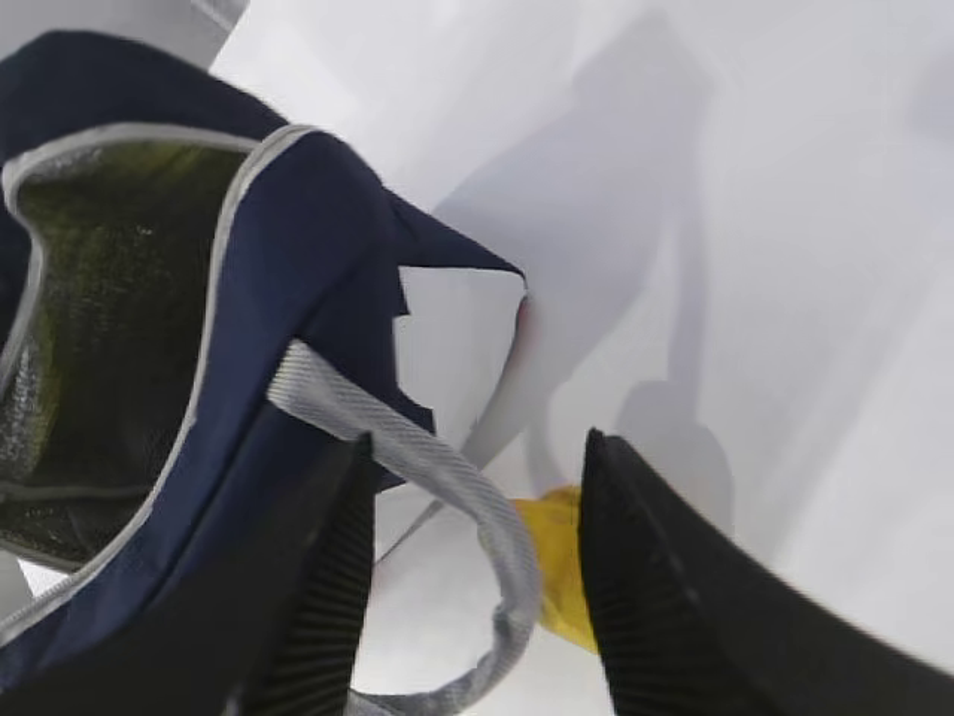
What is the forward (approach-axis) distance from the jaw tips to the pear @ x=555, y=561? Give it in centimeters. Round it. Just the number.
12
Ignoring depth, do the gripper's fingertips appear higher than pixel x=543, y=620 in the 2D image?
yes
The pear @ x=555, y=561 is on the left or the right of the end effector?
right
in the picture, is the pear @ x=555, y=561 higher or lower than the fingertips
lower
